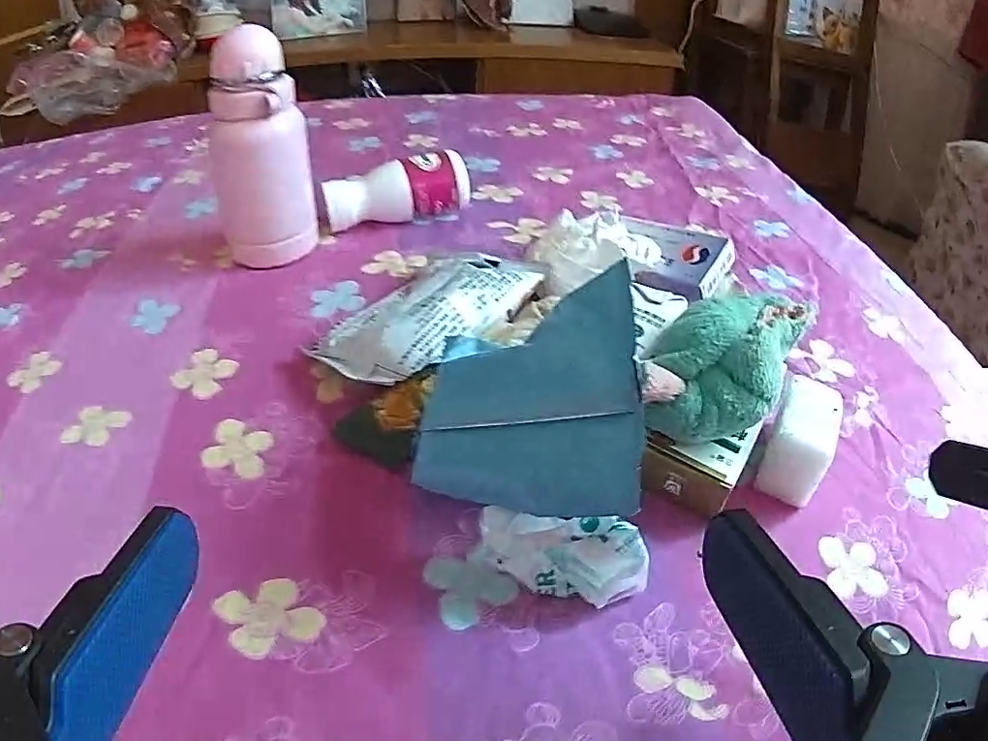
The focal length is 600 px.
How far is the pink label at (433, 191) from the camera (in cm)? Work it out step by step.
Physical span ≈ 4.8 cm
Edges: (425, 154), (439, 214)
Apparent span = √((439 − 425)² + (214 − 154)²) = 62 px
Depth = focal length × physical span / apparent span = 600 × 4.8 / 62 = 46.5 cm
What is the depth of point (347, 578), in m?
0.225
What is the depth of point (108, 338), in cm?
34.7
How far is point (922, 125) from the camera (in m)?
1.226
